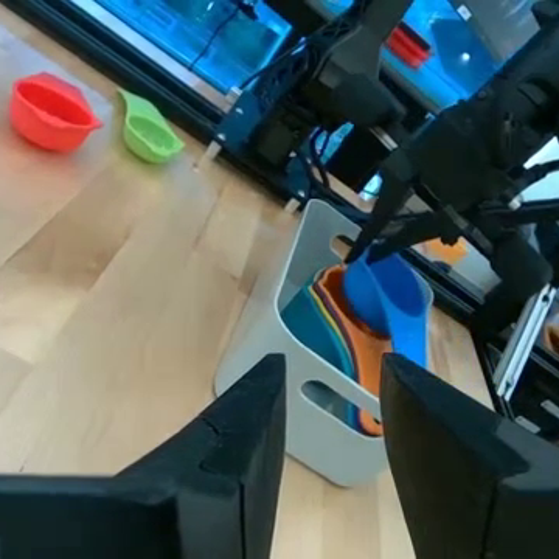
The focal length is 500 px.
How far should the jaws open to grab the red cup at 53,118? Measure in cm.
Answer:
6.1
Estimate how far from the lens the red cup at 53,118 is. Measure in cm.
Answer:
36.2
